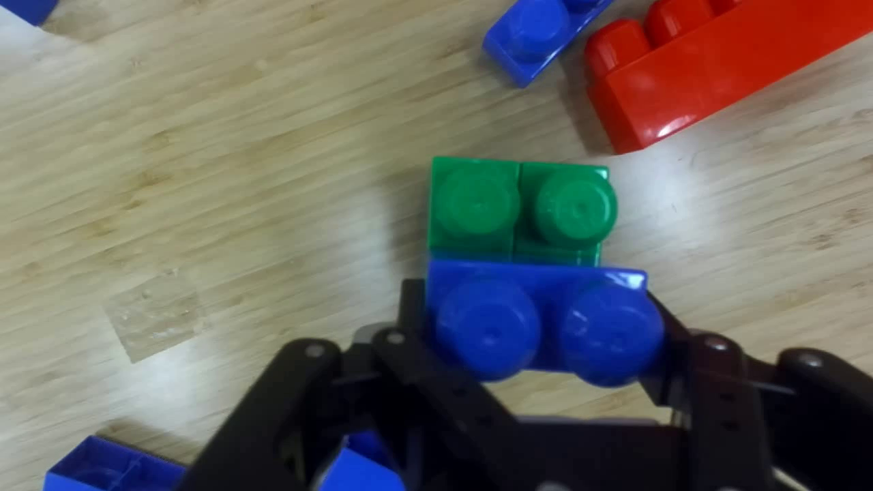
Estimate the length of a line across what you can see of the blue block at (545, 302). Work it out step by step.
Real size ≈ 3.2 cm
Edge pixels: (542, 369), (547, 265)
Size in pixels = √((547 − 542)² + (369 − 265)²) = 104 px
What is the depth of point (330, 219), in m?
0.265
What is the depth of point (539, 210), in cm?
16.8
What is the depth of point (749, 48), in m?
0.226
